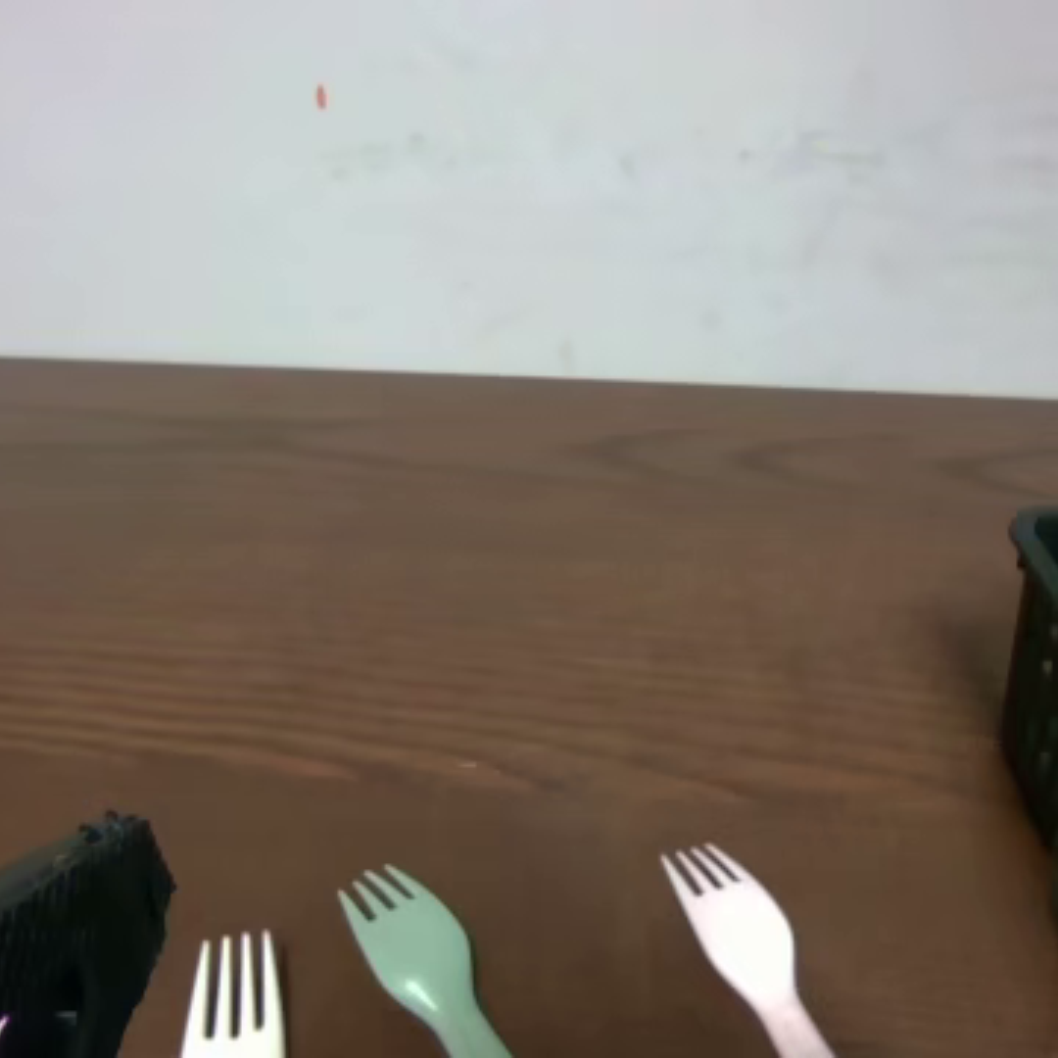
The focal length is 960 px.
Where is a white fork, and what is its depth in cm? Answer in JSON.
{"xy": [733, 912], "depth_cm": 27.3}
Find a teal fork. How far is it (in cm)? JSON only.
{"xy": [412, 941], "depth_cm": 26.1}
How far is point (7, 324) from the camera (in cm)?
62.7
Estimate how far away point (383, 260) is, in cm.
58.8
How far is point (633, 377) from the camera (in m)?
0.62
